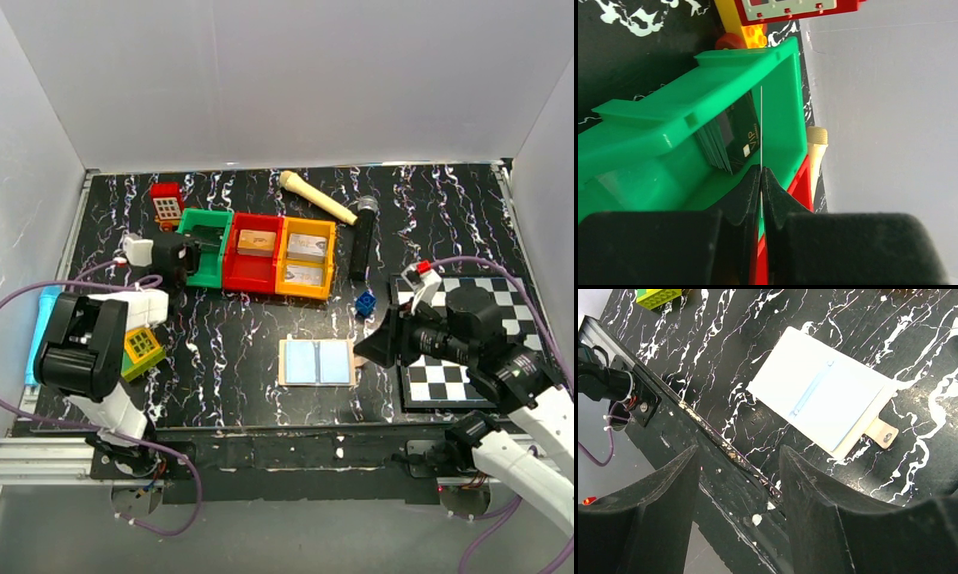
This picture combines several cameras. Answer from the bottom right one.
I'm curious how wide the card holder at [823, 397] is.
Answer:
10.5 centimetres.
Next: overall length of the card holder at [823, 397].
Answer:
18.6 centimetres.
